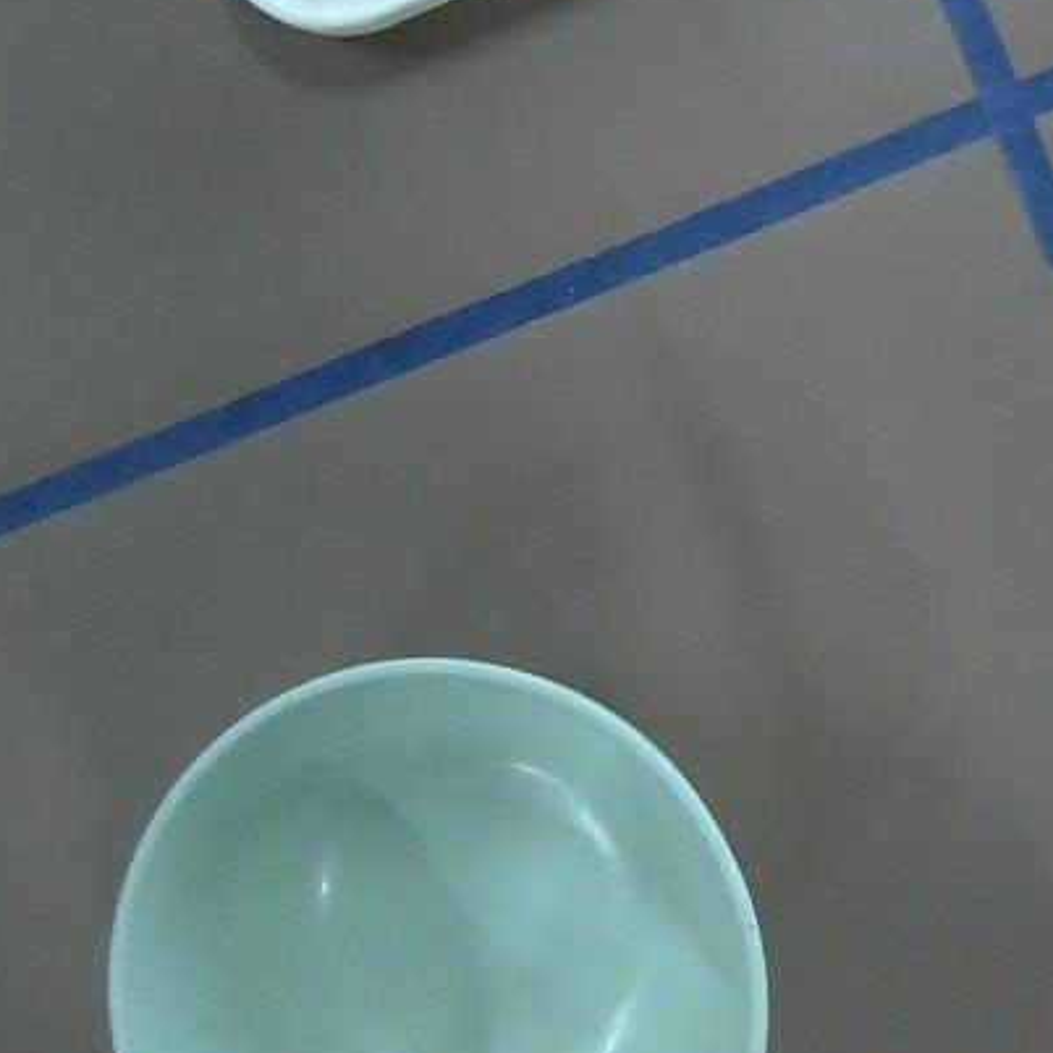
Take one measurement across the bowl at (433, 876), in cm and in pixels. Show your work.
True size ≈ 12.6 cm
Opposite edges: (127, 876), (739, 876)
Size in the image = 739 - 127 = 612 px
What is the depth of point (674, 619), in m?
0.298
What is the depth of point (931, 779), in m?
0.292
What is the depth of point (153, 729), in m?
0.309
